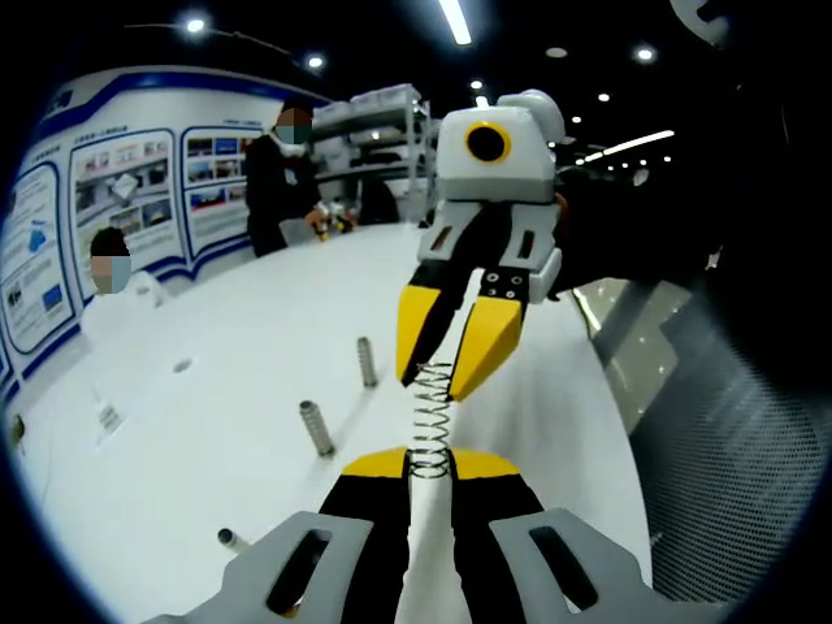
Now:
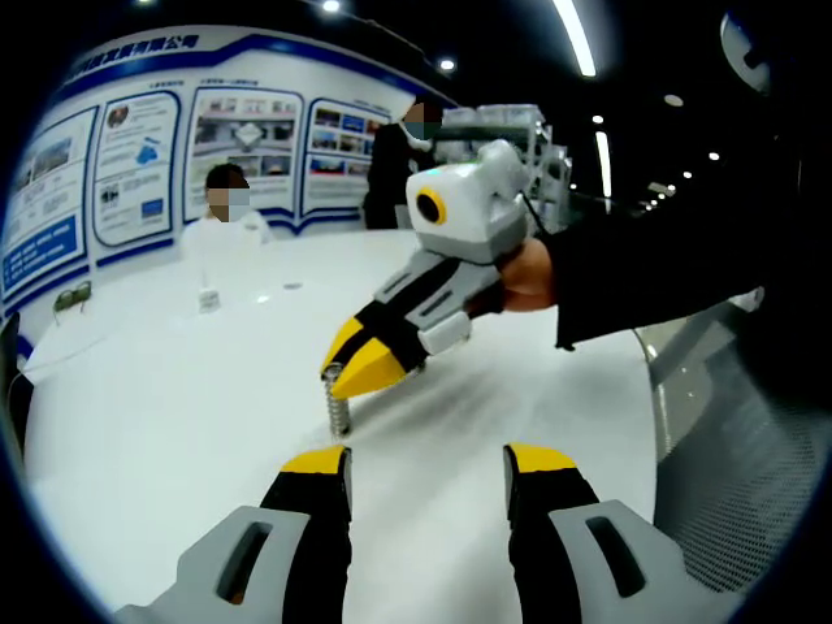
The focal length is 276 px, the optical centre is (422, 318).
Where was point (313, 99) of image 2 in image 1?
[183, 130]
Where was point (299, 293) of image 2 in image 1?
[193, 370]
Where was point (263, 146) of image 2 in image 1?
[141, 195]
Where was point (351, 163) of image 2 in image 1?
[231, 188]
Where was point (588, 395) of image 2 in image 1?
[538, 418]
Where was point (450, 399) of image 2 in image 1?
hidden
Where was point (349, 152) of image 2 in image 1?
[226, 178]
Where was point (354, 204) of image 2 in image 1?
[242, 230]
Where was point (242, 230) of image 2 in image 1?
[134, 297]
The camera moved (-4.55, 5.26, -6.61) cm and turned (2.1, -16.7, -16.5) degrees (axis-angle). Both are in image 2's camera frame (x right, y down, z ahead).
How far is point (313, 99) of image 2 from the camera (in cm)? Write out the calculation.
Same point in image 1: (183, 130)
Lens distortion: too large to triangulate
Depth ~ 164.1 cm
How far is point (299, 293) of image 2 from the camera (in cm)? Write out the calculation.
Same point in image 1: (193, 370)
Lens distortion: too large to triangulate
Depth ~ 45.3 cm
